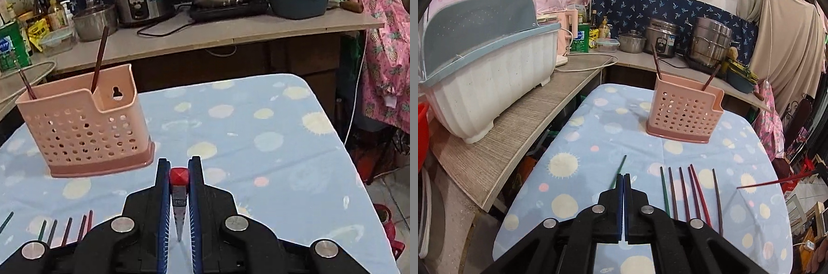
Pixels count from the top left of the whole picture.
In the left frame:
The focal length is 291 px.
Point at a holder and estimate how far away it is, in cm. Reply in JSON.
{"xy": [85, 133], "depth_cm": 40.7}
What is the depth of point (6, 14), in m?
1.16
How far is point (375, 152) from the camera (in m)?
1.08
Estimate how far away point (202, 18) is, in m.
1.00
